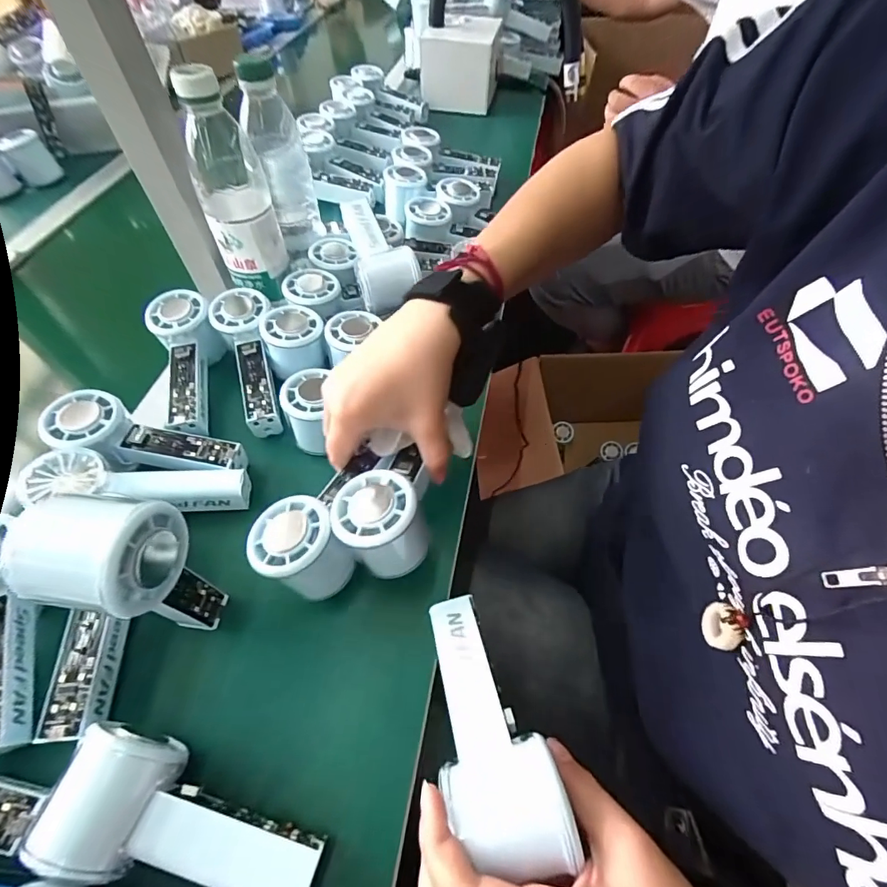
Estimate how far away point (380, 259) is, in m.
0.455
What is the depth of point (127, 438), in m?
0.364
